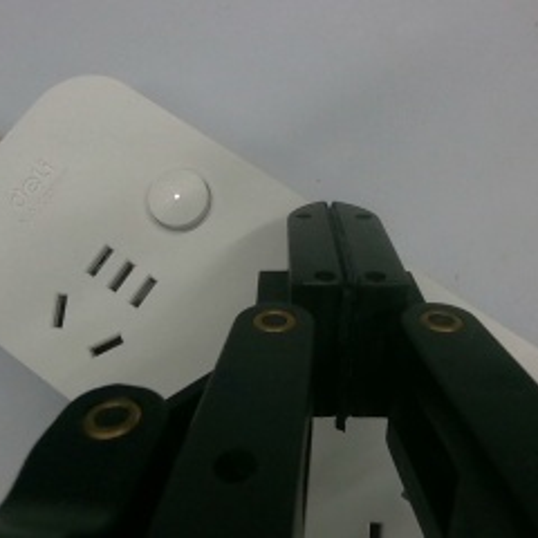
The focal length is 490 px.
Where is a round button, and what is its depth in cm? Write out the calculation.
Pixel: (178, 193)
Edge pixels: (158, 220), (200, 178)
Apparent size = √((200 − 158)² + (220 − 178)²) = 59 px
Actual size ≈ 1.4 cm
Depth = focal length × actual size ÷ apparent size = 490 × 1.4 ÷ 59 = 11.6 cm
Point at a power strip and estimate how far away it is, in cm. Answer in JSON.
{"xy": [108, 234], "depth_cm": 11.4}
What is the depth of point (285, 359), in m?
0.068
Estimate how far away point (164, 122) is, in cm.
12.0
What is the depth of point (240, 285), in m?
0.112
